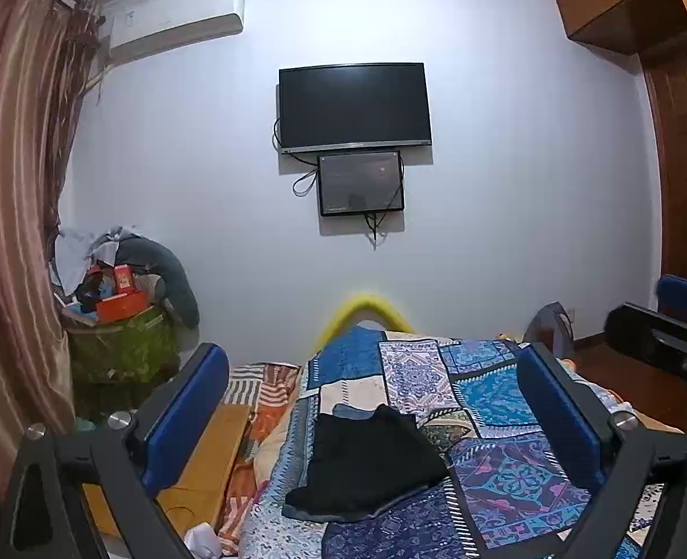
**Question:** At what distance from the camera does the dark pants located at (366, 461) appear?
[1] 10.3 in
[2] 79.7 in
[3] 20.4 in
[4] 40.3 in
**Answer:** 3

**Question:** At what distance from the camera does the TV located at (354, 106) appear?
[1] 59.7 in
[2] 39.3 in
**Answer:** 1

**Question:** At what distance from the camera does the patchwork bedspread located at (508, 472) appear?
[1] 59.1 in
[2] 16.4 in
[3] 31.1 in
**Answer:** 2

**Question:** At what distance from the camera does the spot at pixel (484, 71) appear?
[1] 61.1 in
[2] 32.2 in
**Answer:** 1

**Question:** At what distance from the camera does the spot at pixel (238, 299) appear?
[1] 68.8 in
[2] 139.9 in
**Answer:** 1

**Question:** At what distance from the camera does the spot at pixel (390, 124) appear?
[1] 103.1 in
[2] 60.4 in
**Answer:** 2

